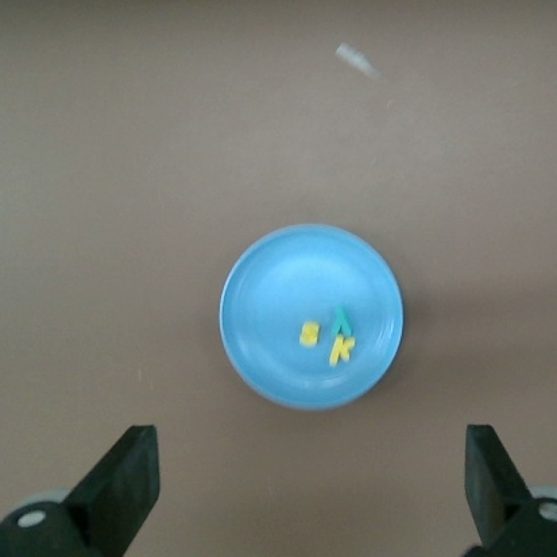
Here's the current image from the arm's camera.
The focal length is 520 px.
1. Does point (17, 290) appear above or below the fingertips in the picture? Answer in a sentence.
In the picture, point (17, 290) is above the fingertips.
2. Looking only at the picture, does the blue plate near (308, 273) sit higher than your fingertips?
Yes.
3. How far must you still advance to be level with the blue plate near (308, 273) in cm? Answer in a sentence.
The along-axis distance from the fingertips to the blue plate near (308, 273) works out to 41.3cm.
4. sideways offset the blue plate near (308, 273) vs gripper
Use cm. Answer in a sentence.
The lateral move that lines the hand up with the blue plate near (308, 273) is 3.3cm to the left.
